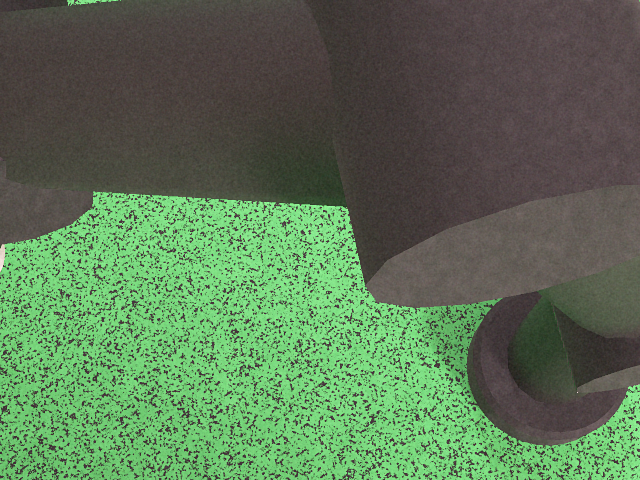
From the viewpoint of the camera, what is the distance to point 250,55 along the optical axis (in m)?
0.23

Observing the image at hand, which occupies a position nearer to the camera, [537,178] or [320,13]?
[537,178]

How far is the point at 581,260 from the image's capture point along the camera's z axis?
0.23m

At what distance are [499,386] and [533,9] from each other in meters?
0.44

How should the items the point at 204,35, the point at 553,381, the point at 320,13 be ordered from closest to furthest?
the point at 320,13, the point at 204,35, the point at 553,381

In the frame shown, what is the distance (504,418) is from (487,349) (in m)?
0.04

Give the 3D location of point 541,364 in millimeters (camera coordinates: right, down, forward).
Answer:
(119, 67, 542)

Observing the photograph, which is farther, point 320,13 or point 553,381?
point 553,381

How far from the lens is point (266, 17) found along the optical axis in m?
0.23

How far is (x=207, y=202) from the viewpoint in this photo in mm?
679

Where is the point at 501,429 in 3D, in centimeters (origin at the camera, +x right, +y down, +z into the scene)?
(11.2, 11.7, 62.5)

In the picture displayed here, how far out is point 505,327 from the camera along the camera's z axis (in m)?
0.62

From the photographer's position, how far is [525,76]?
0.19 meters

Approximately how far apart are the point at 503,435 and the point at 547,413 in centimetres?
4.1

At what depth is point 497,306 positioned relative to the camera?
2.043ft

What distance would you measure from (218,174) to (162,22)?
0.135 feet

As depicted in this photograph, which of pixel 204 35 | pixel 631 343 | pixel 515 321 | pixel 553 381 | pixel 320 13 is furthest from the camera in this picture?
pixel 515 321

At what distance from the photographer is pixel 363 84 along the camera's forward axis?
20.7 centimetres

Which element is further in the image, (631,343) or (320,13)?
(631,343)

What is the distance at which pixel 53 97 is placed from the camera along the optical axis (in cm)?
27.4

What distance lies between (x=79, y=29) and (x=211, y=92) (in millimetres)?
56

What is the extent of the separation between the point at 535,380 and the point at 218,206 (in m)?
0.24

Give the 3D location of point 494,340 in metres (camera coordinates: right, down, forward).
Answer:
(0.106, 0.061, 0.614)
